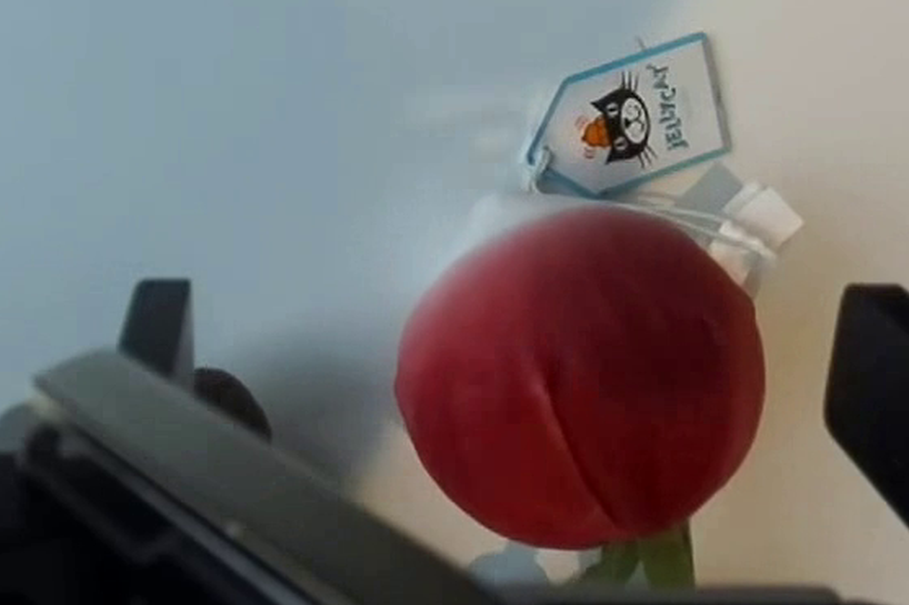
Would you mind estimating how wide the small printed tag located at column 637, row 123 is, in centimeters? Best guess: 3.1 cm.
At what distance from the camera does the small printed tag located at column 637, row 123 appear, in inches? About 11.5 in from the camera.
